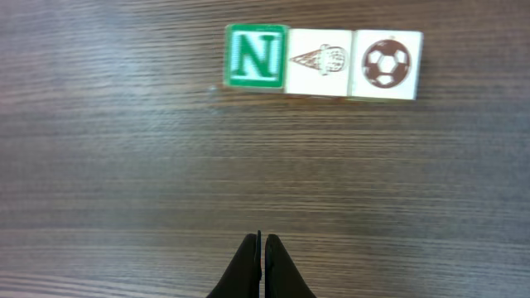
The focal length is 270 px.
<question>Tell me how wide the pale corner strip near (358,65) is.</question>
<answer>1.2 inches</answer>
